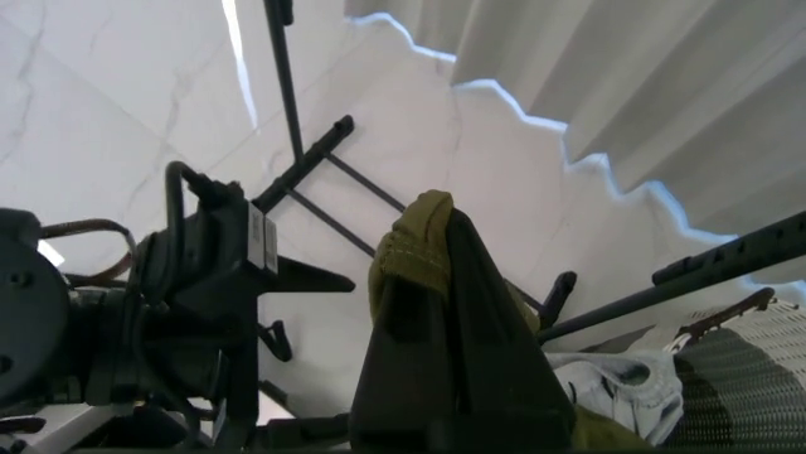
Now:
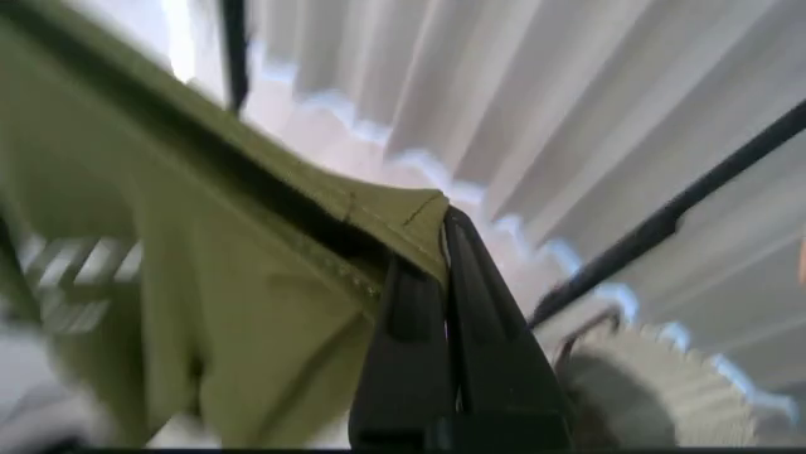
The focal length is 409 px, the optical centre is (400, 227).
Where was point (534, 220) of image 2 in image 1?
[627, 159]
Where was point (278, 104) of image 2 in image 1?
[330, 21]
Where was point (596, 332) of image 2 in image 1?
[736, 315]
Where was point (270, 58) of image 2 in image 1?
out of view
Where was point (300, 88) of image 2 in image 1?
[353, 1]
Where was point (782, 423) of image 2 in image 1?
out of view
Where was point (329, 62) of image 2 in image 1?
out of view
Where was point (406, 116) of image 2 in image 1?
[479, 30]
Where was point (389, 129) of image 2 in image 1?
[459, 47]
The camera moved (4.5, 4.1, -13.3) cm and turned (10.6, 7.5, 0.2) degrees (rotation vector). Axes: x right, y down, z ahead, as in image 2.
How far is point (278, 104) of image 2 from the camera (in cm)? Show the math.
In image 1: (330, 21)
Lens distortion: small
Without the rotation = (330, 21) rotated by (-10.6, -7.5, -0.2) degrees = (280, 104)
Shift in x = 280 - 278 = 2 px, too small to triangulate
Depth by eye ≈ 149.1 cm
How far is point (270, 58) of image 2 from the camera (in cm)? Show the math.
In image 1: out of view, so can't triangulate
Depth by eye ≈ 153.2 cm
